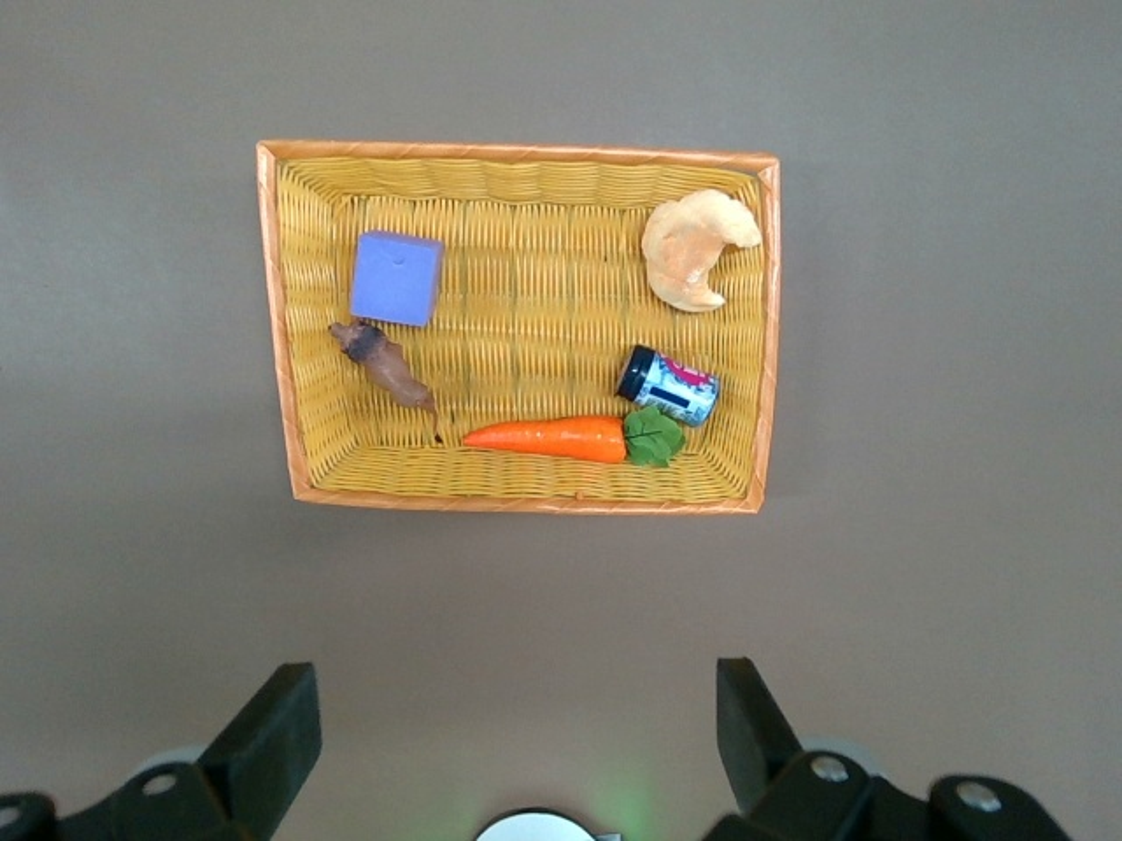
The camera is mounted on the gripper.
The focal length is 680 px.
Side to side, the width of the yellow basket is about 39.4 centimeters.
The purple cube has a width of 6.2 centimeters.
